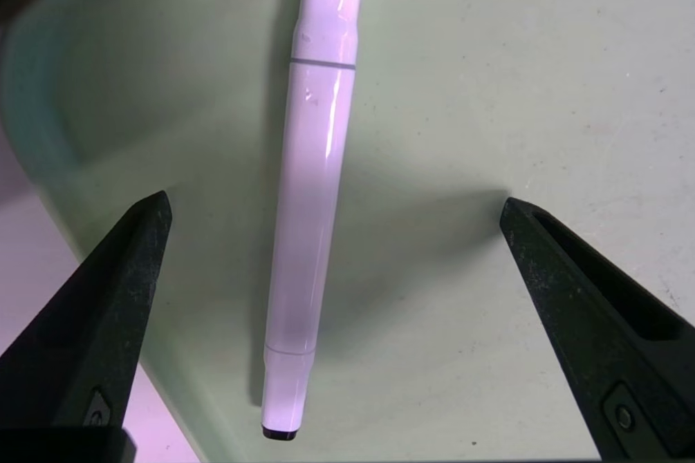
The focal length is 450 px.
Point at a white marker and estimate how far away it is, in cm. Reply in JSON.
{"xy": [326, 36], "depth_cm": 10.4}
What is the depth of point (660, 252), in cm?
13.1
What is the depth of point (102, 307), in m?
0.08
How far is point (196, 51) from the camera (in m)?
0.12
